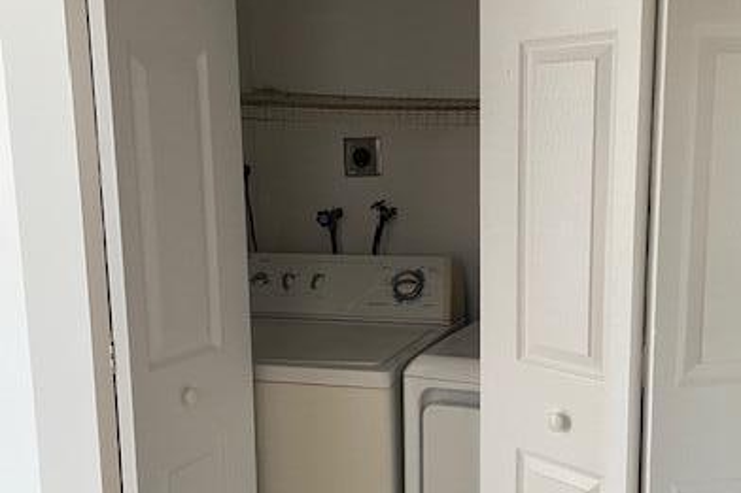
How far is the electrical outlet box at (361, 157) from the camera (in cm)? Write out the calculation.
Edges: (361, 137), (361, 178)
Actual size ~ 12.8 cm
Size in pixels = 178 - 137 = 41 px
Focal length ~ 930 px
Distance from the camera = focal length * actual size / size in pixels = 930 * 12.8 / 41 = 290.3 cm
